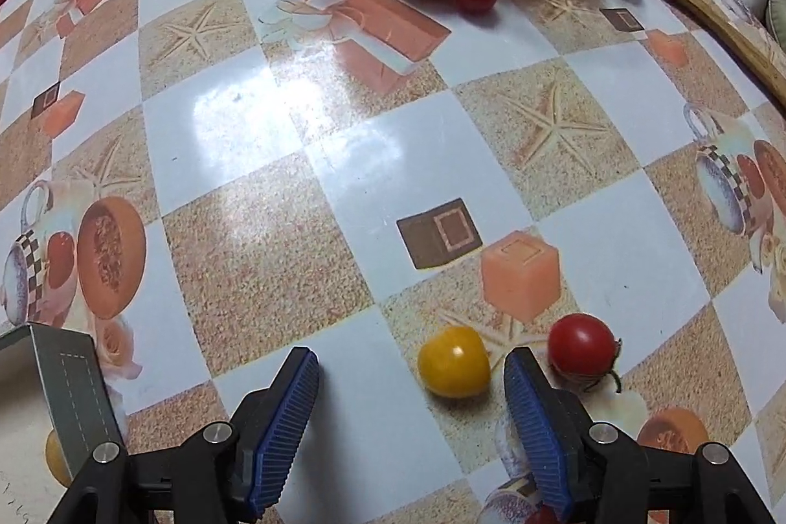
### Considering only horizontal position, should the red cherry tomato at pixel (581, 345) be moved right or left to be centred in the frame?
left

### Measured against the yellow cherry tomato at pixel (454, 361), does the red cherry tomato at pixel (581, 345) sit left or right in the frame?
right

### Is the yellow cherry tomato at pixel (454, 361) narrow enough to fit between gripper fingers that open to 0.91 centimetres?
no

